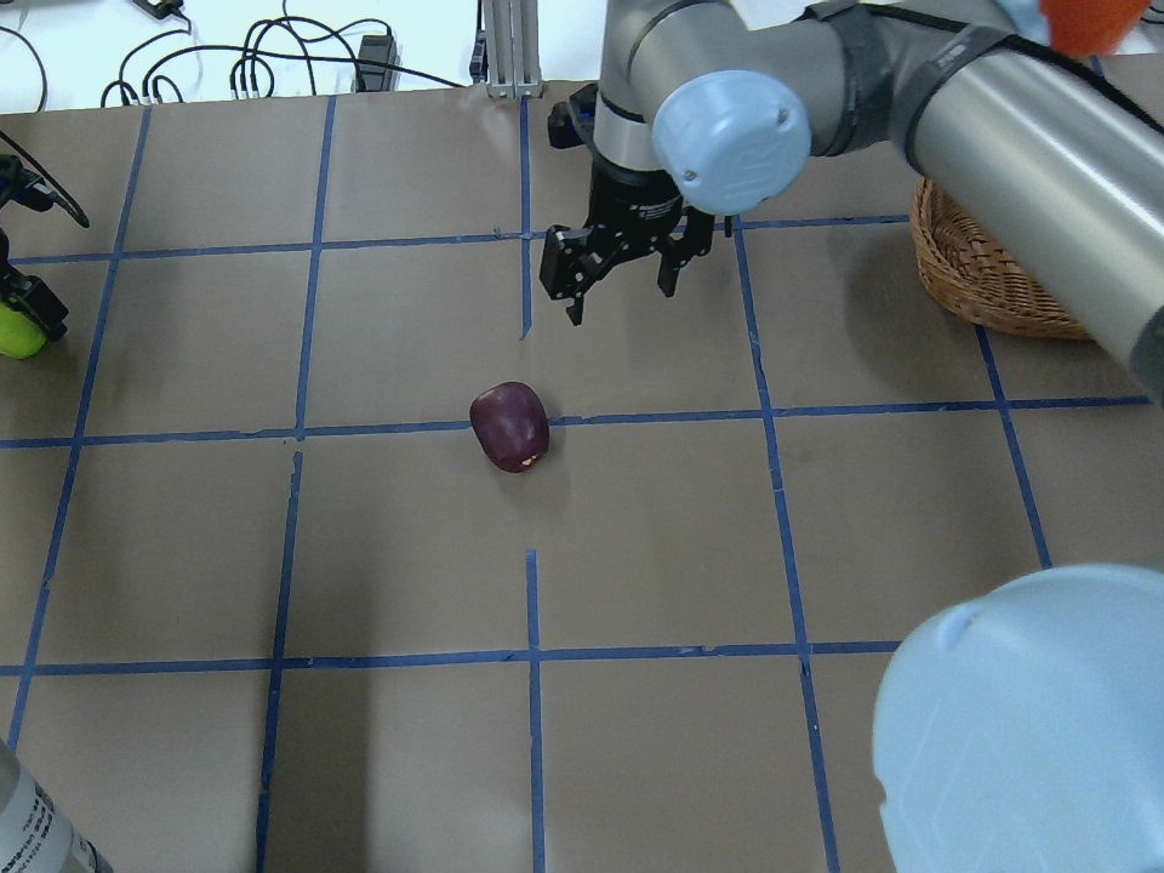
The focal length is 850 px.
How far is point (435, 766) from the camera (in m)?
0.748
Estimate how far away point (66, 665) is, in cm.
80.3
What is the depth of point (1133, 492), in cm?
82.3
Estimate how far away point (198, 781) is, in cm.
75.6
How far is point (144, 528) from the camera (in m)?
0.862
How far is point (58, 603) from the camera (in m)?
0.831
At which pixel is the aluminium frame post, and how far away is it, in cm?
(511, 27), 97.5 cm
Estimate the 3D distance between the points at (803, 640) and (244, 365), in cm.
64.3
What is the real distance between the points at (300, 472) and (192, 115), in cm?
53.7
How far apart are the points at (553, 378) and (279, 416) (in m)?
0.295
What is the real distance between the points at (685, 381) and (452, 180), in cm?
38.2
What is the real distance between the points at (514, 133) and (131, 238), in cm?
47.7
